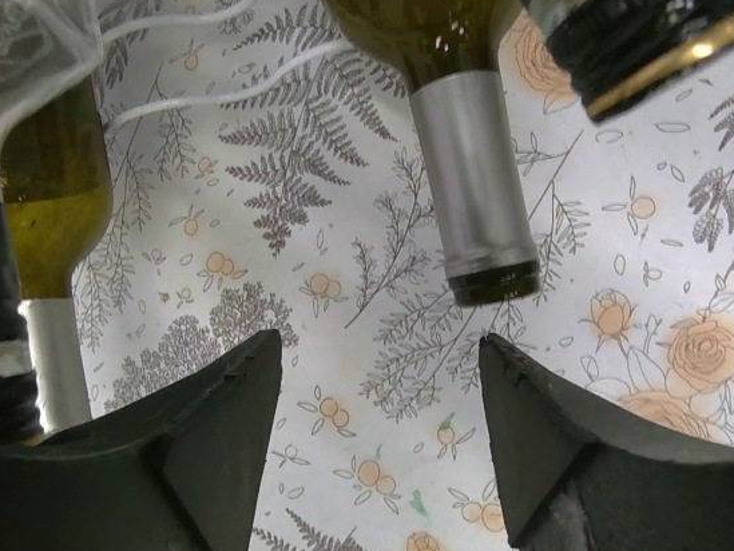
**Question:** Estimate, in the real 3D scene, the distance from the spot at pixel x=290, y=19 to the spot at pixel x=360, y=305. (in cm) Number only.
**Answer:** 14.9

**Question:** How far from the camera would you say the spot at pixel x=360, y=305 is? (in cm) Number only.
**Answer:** 25.3

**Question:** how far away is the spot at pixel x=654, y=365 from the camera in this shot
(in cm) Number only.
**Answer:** 21.4

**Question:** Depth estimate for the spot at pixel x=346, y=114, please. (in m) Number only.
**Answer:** 0.255

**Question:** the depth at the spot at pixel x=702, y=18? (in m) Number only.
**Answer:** 0.064

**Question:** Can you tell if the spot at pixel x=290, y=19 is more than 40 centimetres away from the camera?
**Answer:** no

